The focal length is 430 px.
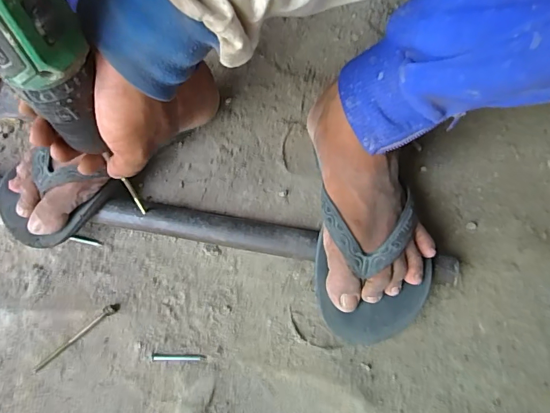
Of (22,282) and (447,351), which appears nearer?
(447,351)

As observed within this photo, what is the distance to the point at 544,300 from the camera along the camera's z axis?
41.5 cm

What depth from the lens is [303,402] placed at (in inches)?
15.42

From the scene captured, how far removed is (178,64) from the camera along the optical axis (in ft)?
0.806

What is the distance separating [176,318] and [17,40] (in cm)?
29.0

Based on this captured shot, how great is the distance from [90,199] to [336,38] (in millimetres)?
345

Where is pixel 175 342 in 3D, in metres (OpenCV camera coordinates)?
(-0.097, 0.132, 0.413)

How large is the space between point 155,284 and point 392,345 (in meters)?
0.241

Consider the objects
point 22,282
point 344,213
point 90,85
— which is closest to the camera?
point 90,85

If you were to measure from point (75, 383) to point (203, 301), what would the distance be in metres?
0.142

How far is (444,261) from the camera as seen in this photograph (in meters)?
0.395

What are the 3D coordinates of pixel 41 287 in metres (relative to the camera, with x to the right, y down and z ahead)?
(-0.240, 0.084, 0.439)

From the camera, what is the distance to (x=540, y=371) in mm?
395

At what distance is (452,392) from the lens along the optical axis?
0.394m

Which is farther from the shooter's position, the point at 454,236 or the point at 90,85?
the point at 454,236

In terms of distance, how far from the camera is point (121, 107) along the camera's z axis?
254mm

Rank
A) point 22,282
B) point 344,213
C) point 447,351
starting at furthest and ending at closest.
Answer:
point 22,282
point 447,351
point 344,213

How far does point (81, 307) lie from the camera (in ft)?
1.402

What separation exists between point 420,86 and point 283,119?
0.207 meters

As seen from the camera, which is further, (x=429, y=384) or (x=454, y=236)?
(x=454, y=236)

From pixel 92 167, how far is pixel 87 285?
163 mm

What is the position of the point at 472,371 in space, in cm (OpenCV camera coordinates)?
(18.6, 15.4, 39.9)

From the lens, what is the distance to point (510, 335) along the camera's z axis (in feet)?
1.331
